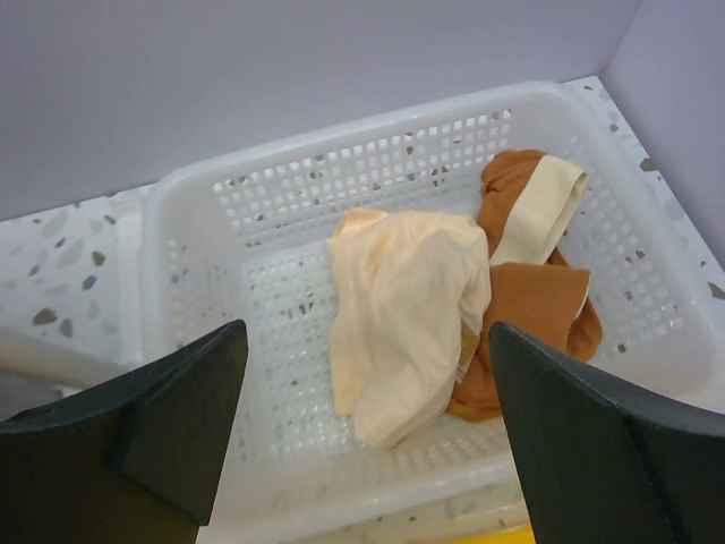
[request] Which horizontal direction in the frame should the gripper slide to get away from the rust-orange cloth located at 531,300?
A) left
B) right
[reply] A
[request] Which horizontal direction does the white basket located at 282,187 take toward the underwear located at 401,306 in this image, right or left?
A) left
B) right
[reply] B
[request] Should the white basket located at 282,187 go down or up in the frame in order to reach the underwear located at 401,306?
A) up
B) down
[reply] B
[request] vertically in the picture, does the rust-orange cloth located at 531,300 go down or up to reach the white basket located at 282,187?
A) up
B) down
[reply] A
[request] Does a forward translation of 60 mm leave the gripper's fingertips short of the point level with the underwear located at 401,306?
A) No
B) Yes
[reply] B
